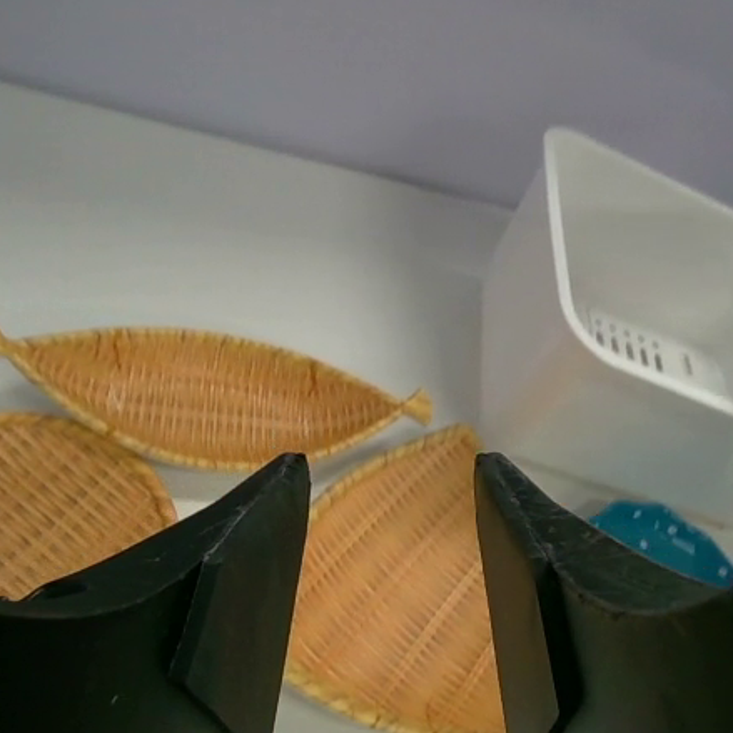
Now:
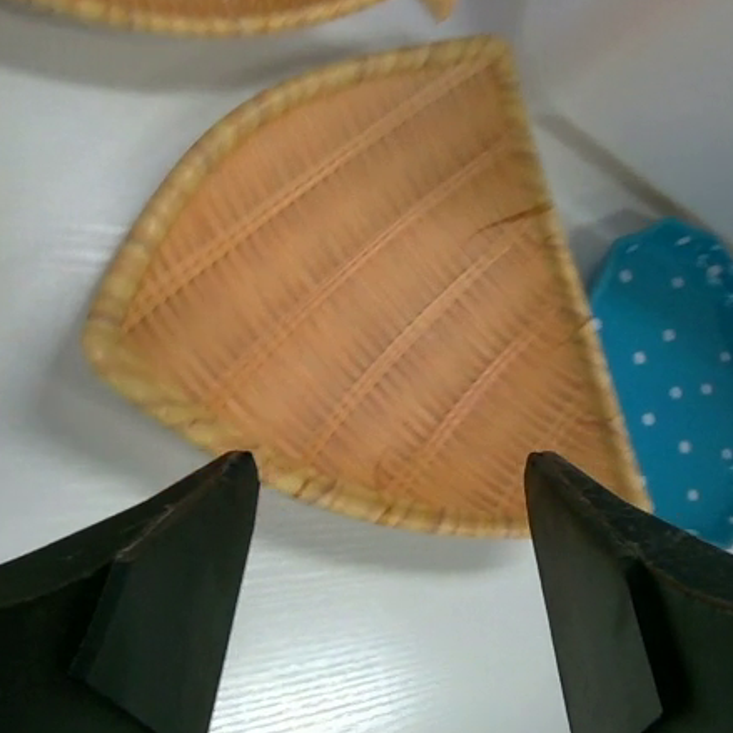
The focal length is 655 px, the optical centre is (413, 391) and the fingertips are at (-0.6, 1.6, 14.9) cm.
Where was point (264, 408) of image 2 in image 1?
[349, 673]
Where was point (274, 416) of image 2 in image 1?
[356, 678]
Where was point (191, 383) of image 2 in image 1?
[305, 660]
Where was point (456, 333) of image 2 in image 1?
[472, 609]
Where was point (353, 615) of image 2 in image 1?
out of view
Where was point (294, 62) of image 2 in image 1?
[347, 463]
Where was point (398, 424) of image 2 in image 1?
[439, 677]
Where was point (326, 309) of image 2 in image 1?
[382, 606]
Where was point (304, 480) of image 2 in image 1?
[377, 715]
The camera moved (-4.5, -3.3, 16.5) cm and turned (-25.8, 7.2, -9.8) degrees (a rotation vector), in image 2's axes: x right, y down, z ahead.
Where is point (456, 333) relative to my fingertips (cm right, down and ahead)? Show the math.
Same point in image 1: (472, 609)
Lens distortion: small
Without the rotation = (472, 609) rotated by (25.8, -7.2, 9.8) degrees = (376, 306)
Shift in x = 376 - 456 = -80 px
Pixels from centre = 376 - 413 = -37 px
Depth = (focal length · move right - pixels from centre · move ahead) / shift = (655 · (-4.5) - (-37) · 16.5) / (-80) = (-2947.5 - (-610.5)) / (-80) = -2337 / (-80) = 29.2 cm
Right of the camera = (x - centre x) · depth / focal length = (456 - 413) · 29.2 / 655 = 1.9 cm
Down from the camera = (y - centre y) · depth / focal length = (333 - 391) · 29.2 / 655 = -2.6 cm
Offset = (right, down, depth) - fingertips = (1.9, -2.6, 29.2) - (-0.6, 1.6, 14.9) = (2.5, -4.2, 14.3) cm
Would the fingertips close on that exact spot? no
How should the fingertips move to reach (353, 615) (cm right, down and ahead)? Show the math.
Same point in image 1: out of view, so can't triangulate
Estimated depth ≈ 26.8 cm
Right of the camera = (x - centre x) · depth / focal length = (353 - 413) · 26.8 / 655 = -2.5 cm
Down from the camera = (y - centre y) · depth / focal length = (615 - 391) · 26.8 / 655 = 9.2 cm
Offset = (right, down, depth) - fingertips = (-2.5, 9.2, 26.8) - (-0.6, 1.6, 14.9) = (-1.9, 7.6, 11.9) cm
Would the fingertips close on that exact spot? no
